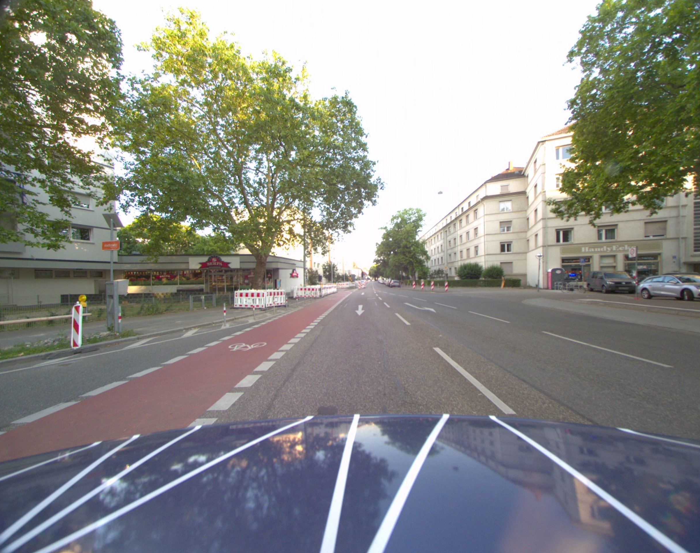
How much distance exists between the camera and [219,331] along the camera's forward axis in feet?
32.1

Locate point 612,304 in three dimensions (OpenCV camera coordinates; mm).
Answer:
(13601, 1449, 13186)

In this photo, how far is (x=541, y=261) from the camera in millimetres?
29692

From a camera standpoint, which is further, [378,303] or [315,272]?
[315,272]

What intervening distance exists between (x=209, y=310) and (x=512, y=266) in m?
39.0

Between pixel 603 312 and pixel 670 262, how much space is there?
22894 millimetres

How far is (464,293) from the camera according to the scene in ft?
81.6

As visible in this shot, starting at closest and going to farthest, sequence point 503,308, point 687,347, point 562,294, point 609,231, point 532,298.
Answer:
point 687,347
point 503,308
point 532,298
point 562,294
point 609,231

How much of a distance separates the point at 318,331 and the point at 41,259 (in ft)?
81.4

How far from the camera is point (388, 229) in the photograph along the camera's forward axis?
2183 inches

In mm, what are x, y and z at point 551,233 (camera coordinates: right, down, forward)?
(22156, -4728, 28396)

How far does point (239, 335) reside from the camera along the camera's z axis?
8.67 meters

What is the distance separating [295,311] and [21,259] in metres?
20.5

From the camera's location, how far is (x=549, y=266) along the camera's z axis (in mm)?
28427

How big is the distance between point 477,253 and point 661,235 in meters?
20.6

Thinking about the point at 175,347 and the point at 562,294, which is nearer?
the point at 175,347

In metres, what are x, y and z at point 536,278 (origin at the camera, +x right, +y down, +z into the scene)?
(23.31, 0.24, 32.19)

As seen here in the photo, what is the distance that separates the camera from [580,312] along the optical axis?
467 inches

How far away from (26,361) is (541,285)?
37.7 metres

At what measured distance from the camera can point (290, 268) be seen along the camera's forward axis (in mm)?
27708

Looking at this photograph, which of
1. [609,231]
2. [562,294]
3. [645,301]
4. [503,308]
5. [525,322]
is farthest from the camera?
[609,231]

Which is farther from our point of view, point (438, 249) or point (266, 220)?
point (438, 249)

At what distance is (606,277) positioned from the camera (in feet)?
75.1
